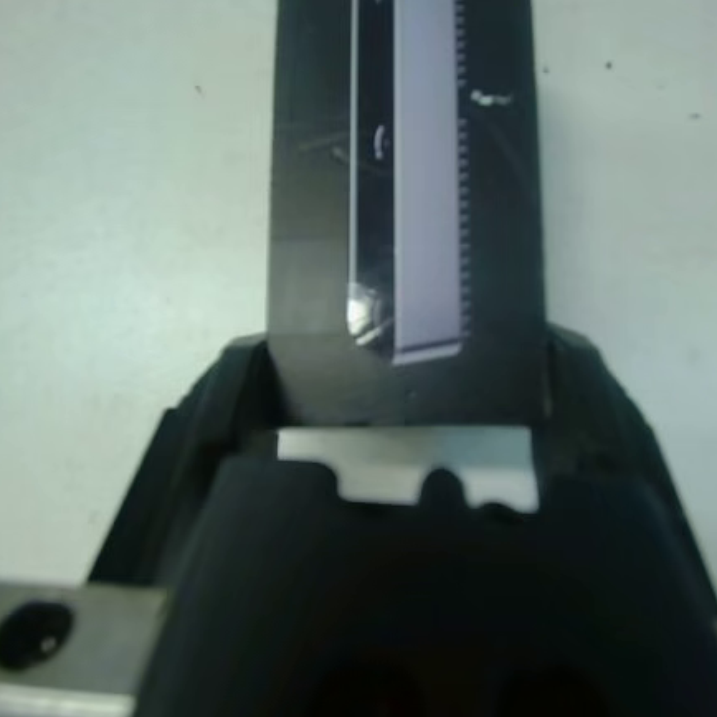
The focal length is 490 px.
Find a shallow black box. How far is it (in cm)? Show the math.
Pixel: (407, 286)
Edge pixels: (271, 203), (539, 203)
Apparent size = 539 - 271 = 268 px
Physical size ≈ 5.6 cm
Depth = focal length · physical size / apparent size = 490 · 5.6 / 268 = 10.2 cm
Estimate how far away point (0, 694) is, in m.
0.045
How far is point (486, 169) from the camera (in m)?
0.099
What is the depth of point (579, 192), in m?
0.145
